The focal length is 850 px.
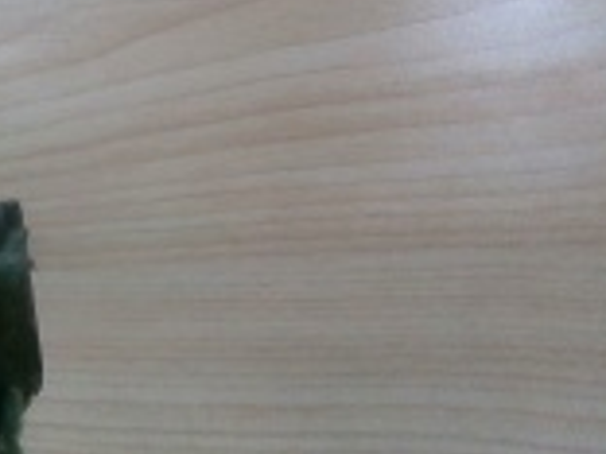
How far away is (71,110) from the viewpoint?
0.196 m

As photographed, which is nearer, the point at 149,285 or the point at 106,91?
the point at 149,285

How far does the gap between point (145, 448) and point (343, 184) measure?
0.202 feet

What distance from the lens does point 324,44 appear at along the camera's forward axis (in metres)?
0.196

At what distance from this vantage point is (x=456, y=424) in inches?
5.09

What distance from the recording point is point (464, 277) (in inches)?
5.77

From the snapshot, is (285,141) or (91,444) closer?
(91,444)

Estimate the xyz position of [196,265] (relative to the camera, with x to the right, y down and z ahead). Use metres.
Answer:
(-0.019, 0.007, 0.159)

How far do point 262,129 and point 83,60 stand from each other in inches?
2.22

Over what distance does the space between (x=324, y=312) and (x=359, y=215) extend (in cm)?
2.2

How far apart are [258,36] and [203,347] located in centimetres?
8.6

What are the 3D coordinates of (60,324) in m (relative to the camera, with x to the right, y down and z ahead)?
(-0.043, 0.017, 0.156)

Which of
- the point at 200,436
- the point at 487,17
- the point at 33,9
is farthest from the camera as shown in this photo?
the point at 33,9

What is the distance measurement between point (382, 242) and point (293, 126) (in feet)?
0.127

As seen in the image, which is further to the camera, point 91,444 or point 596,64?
point 596,64

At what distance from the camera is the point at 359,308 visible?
0.481ft

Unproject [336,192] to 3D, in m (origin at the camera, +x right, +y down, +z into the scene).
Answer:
(0.007, -0.007, 0.165)

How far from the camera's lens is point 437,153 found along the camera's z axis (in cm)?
16.7

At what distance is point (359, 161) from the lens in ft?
0.557

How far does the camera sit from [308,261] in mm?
155

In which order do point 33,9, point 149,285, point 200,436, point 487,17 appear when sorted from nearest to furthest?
point 200,436
point 149,285
point 487,17
point 33,9

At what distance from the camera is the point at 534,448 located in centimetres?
12.5
